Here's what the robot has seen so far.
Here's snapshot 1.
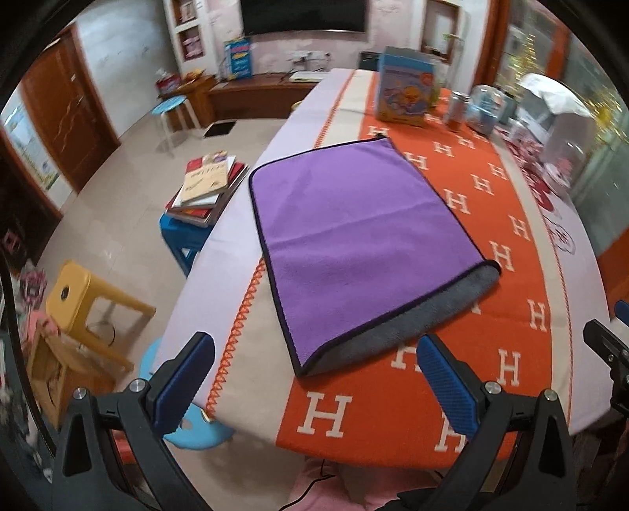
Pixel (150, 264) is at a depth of 120.7 centimetres.
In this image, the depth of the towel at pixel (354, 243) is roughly 30.6 centimetres.
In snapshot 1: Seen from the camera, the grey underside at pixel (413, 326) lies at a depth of 24.0 centimetres.
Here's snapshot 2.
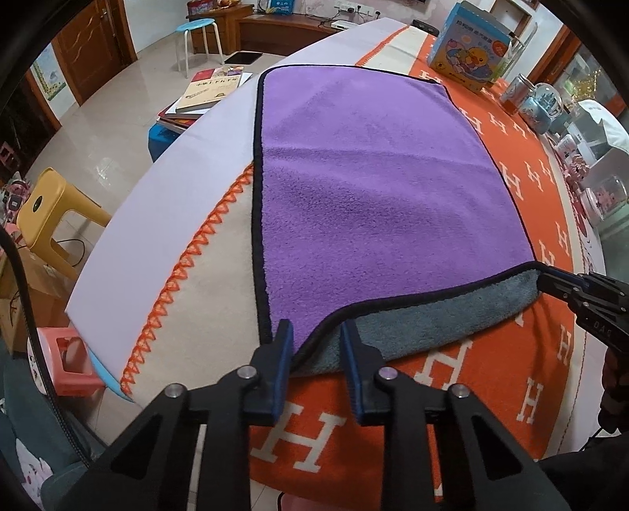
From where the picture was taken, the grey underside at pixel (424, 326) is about 14.7 centimetres away.
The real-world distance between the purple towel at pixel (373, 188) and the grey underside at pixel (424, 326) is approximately 11.0 centimetres.
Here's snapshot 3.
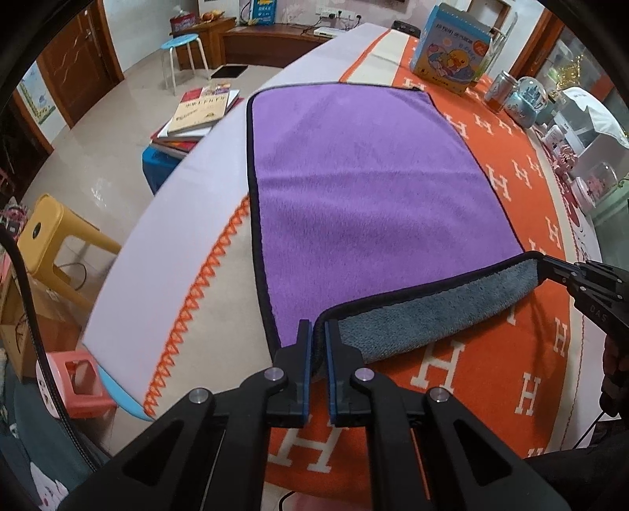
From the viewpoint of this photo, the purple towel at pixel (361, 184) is 20.8 centimetres away.
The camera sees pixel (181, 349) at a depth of 14.9 centimetres.
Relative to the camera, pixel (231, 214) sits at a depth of 19.0 centimetres.
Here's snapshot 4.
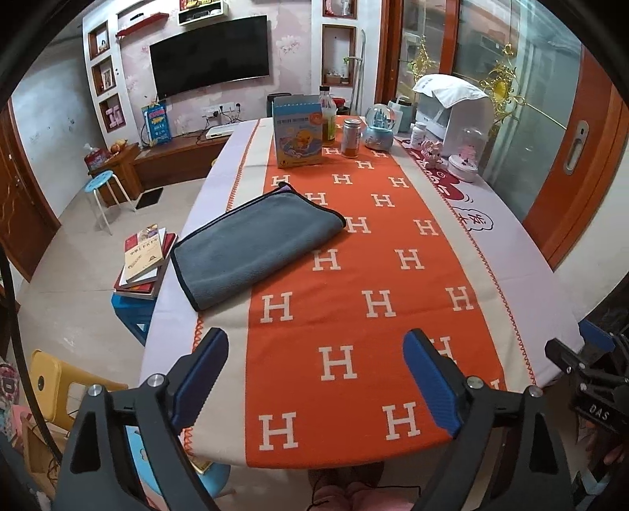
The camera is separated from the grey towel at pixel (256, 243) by 41.2 centimetres.
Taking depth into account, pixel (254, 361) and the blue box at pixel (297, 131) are 52.2 centimetres apart.
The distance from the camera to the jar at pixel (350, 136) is 60.6 centimetres.
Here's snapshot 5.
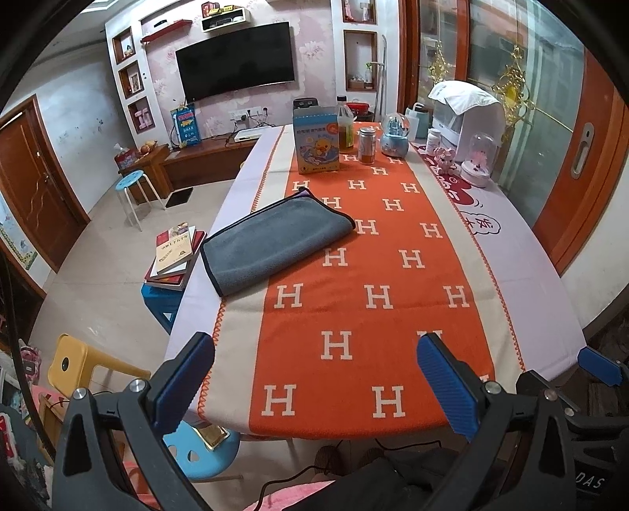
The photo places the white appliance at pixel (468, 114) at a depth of 54.7 centimetres.
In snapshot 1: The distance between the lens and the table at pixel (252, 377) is 23.1 centimetres.
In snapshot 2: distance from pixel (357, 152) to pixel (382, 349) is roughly 15.8 centimetres
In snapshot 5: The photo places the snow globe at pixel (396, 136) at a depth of 68.0 centimetres.
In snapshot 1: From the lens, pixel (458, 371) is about 7.5 centimetres away.
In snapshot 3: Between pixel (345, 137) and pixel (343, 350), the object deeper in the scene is pixel (345, 137).
